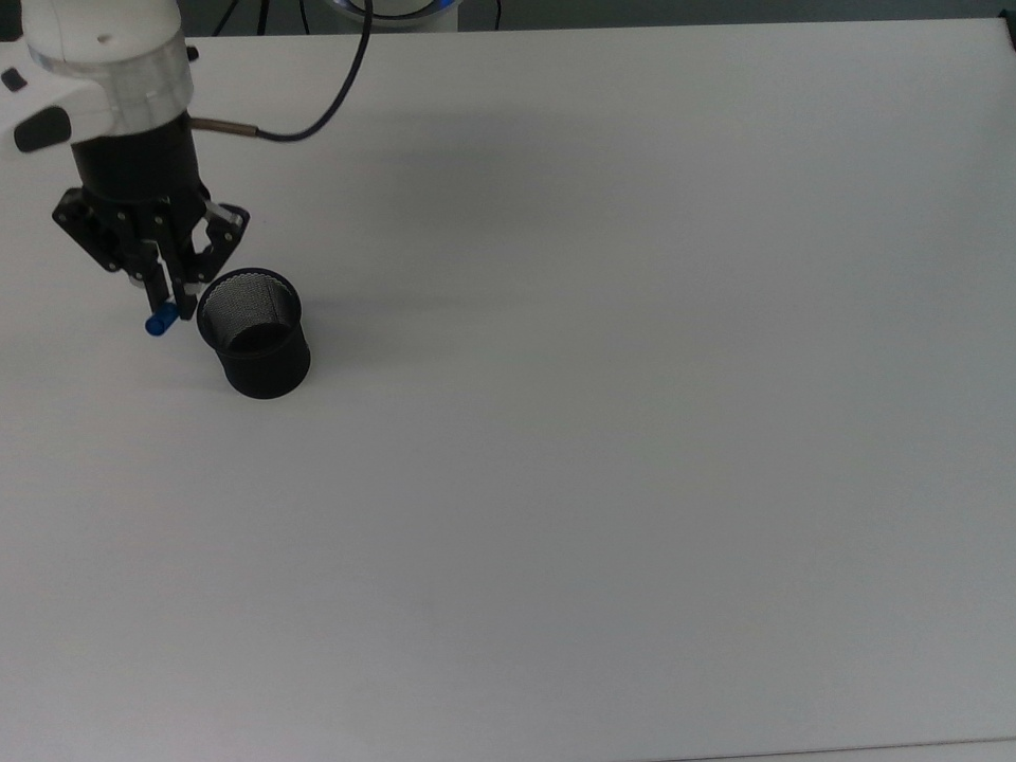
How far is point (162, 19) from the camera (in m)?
0.533
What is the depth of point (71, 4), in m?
0.498
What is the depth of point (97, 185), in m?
0.596
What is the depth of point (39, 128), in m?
0.531
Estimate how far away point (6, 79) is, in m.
0.537
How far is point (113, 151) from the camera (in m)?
0.572
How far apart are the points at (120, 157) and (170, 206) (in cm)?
6.2
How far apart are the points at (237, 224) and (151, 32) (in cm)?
15.2
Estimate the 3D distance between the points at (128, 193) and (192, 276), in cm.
10.2
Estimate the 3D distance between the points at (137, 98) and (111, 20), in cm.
4.7
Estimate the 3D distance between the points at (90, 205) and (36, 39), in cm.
14.0
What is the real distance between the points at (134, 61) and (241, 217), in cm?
14.5
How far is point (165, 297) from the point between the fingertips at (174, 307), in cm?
1.0
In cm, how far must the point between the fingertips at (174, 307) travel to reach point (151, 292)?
2.8
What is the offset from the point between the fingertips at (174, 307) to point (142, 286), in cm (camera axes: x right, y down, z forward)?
-1.6, -1.4, -2.3
